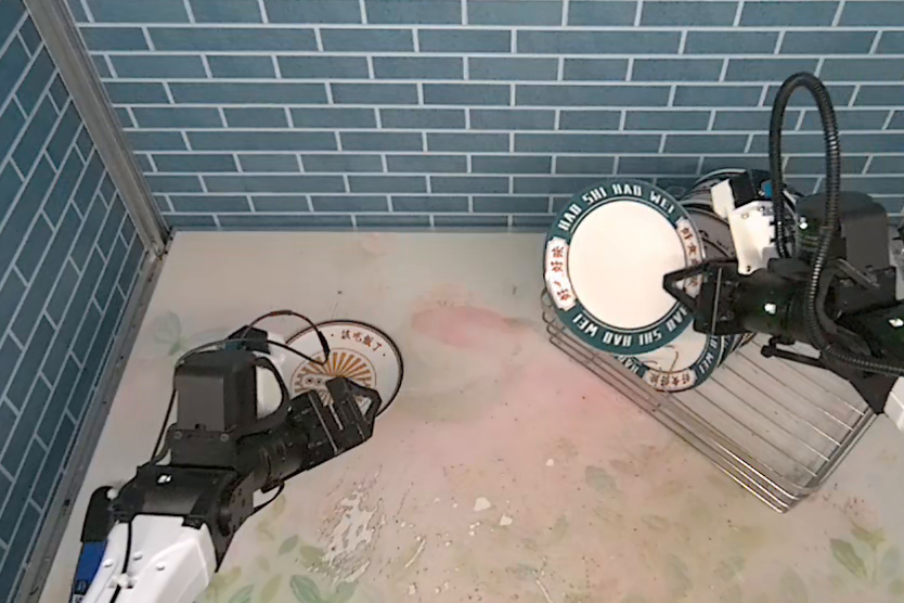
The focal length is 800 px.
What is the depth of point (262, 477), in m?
0.682
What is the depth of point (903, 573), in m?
0.902
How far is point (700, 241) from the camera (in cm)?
76.6
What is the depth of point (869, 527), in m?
0.935
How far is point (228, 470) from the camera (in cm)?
62.6
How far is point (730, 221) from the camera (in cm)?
71.7
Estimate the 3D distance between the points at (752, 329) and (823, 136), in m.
0.196
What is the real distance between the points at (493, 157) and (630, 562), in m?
0.591
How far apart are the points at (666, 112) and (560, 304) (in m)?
0.395
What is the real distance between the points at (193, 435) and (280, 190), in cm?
65.5
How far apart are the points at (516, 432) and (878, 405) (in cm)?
51.7
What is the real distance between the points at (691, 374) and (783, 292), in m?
0.333
